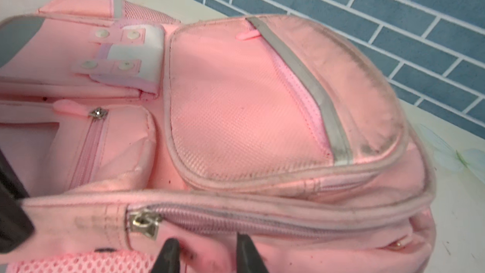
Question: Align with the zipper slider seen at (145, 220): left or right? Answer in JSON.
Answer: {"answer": "left"}

